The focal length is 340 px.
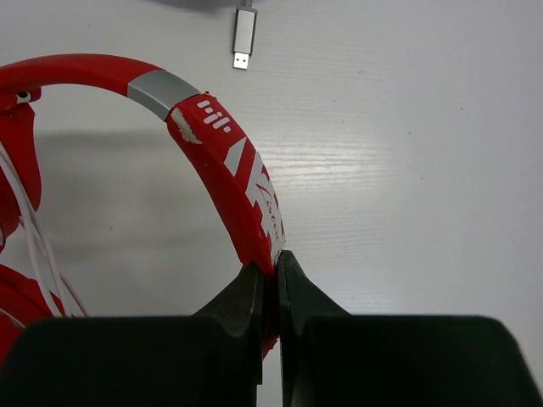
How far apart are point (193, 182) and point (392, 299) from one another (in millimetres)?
216

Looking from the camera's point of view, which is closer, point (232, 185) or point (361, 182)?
point (232, 185)

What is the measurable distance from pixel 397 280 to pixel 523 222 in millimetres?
142

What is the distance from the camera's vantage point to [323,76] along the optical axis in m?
0.294

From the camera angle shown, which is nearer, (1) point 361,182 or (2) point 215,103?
(2) point 215,103

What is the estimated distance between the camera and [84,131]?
274mm

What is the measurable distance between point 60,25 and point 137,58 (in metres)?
0.062

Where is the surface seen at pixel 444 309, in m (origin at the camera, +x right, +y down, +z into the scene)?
(0.164, 0.101, 0.327)

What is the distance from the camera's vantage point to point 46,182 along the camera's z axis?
0.896 feet

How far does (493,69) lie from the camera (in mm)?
312

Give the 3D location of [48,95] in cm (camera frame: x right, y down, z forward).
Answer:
(-18.6, -9.1, 26.8)

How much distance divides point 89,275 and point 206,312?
0.824 feet

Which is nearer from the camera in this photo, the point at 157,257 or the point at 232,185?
the point at 232,185

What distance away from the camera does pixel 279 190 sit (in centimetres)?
29.8

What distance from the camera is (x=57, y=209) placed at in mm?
276

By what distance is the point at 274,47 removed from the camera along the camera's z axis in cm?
28.7

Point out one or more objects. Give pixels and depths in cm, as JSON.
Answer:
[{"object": "red headband", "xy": [230, 165], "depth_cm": 10.4}, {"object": "USB plug", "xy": [244, 35], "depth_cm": 27.5}]

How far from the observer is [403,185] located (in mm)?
312
